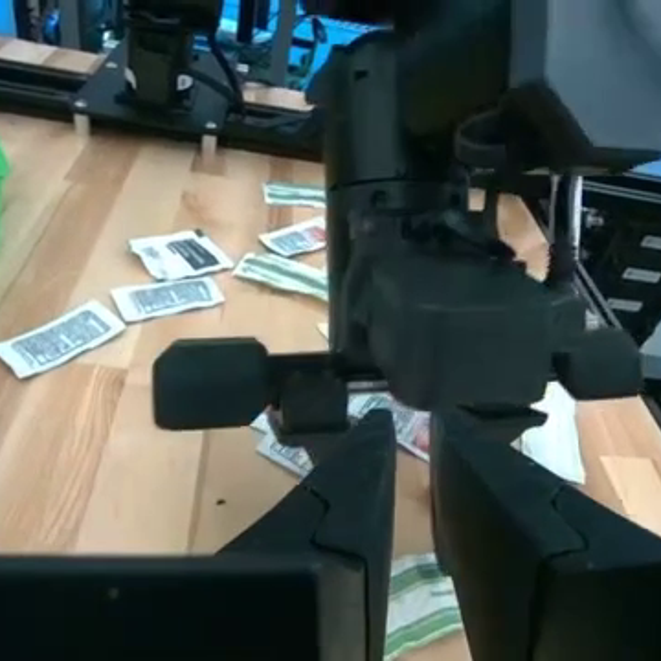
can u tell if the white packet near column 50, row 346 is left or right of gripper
left
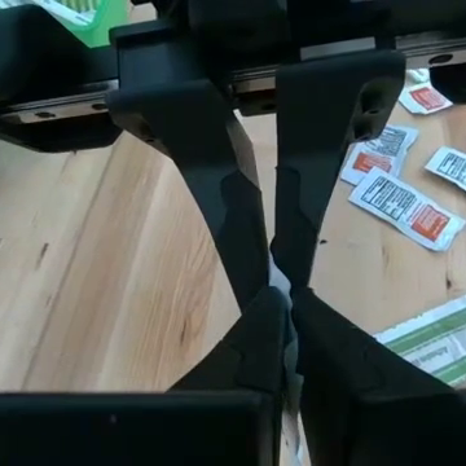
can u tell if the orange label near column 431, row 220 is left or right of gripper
right
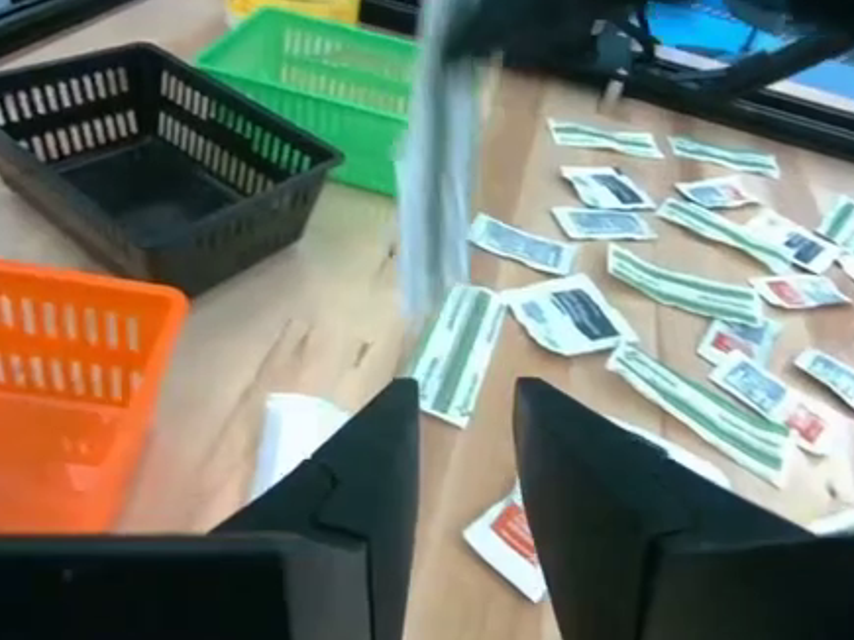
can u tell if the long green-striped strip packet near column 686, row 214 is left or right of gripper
right
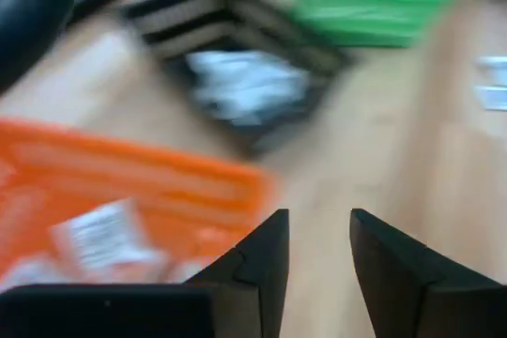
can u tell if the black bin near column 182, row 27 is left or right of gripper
left
